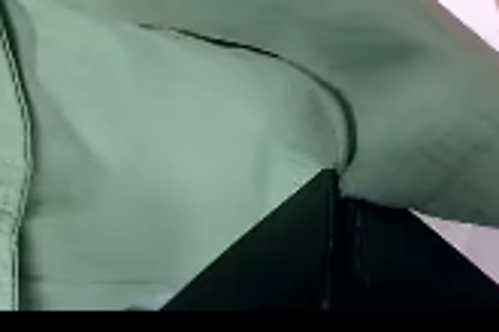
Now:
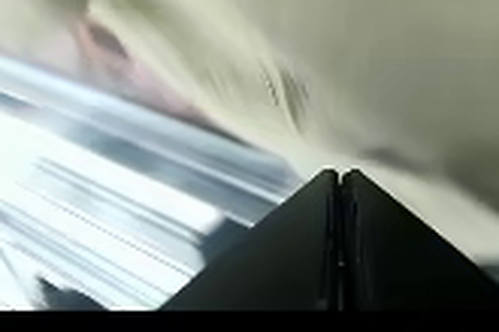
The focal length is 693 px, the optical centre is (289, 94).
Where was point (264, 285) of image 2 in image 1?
on the gripper
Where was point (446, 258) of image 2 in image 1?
on the gripper
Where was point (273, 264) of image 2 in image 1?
on the gripper
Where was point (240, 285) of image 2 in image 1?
on the gripper
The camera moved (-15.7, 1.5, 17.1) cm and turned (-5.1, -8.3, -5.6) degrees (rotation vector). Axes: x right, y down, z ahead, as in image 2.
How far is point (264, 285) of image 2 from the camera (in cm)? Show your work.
Same point in image 1: it moves with the camera, so can't triangulate
Depth ≈ 11.1 cm
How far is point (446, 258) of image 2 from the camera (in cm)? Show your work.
Same point in image 1: it moves with the camera, so can't triangulate
Depth ≈ 12.2 cm
